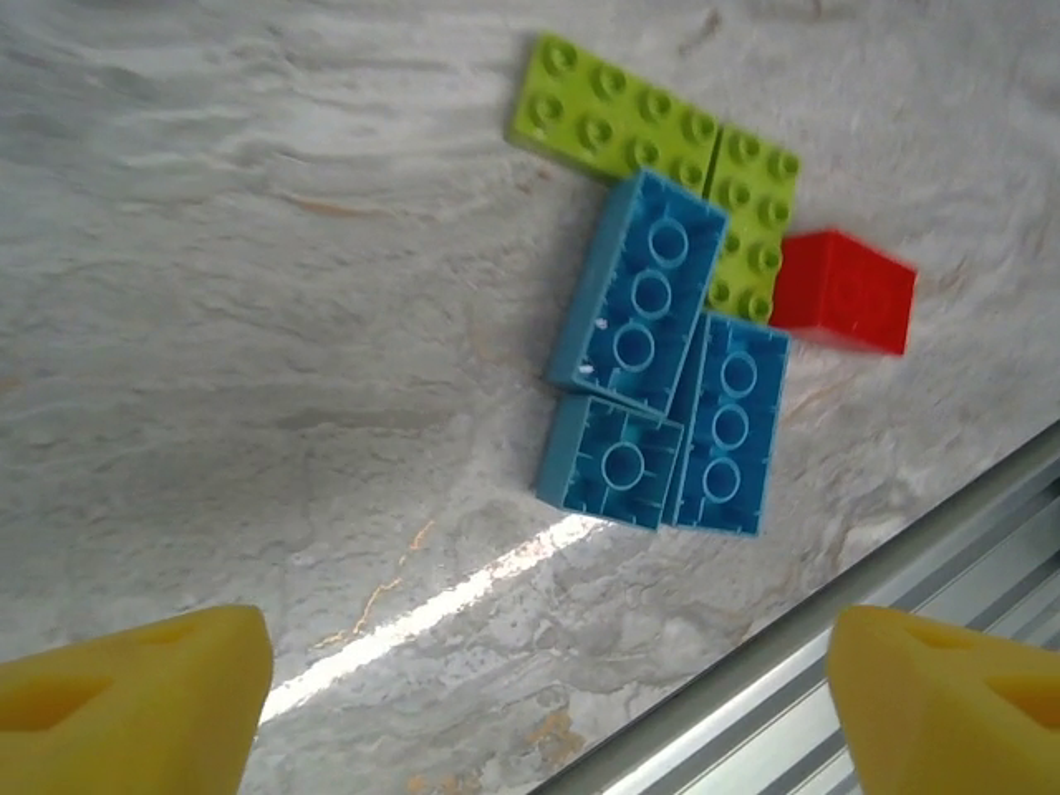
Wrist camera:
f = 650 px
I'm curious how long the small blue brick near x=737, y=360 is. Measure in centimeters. 6.2
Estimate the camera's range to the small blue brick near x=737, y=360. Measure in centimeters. 19.7
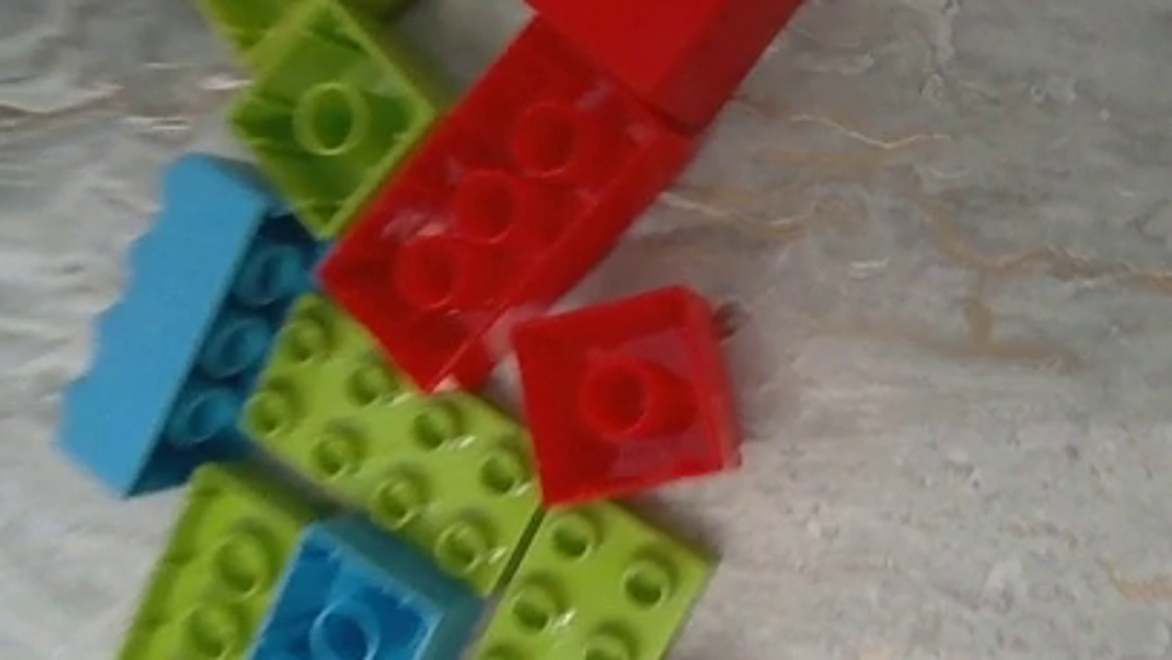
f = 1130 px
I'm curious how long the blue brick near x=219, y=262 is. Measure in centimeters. 6.4
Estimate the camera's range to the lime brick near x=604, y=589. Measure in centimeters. 20.4
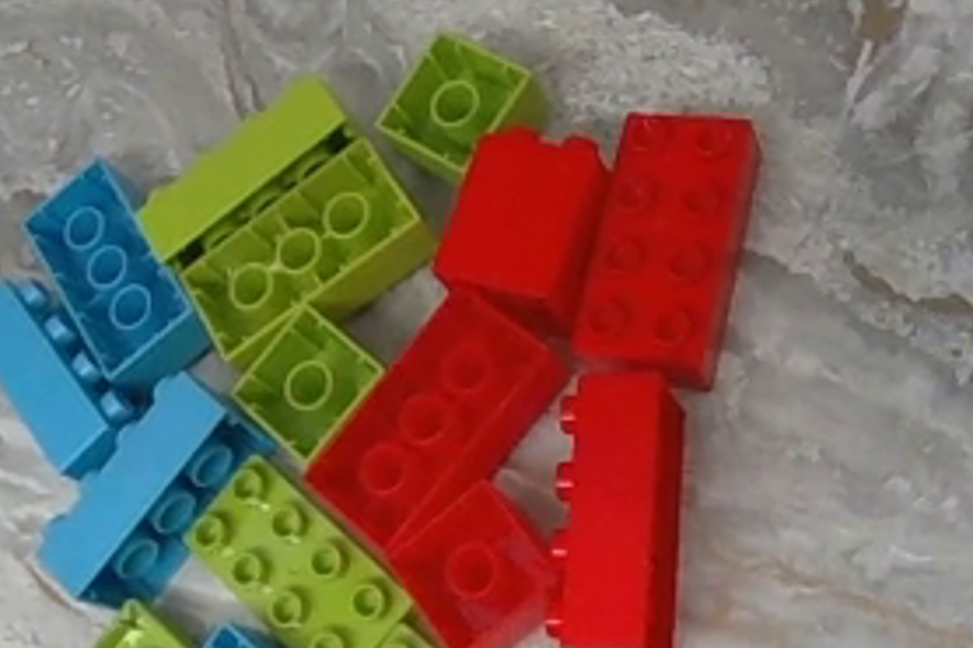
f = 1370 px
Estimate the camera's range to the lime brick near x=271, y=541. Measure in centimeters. 36.0
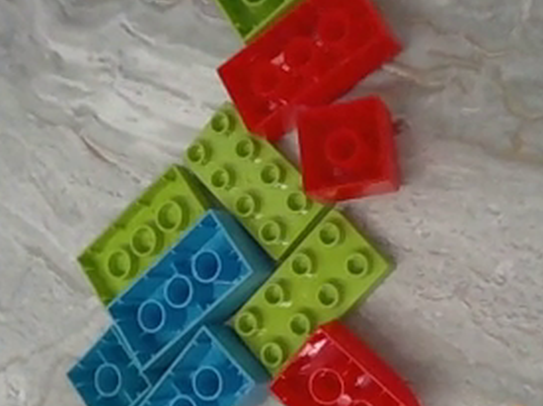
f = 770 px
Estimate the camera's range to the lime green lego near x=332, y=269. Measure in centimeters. 29.0
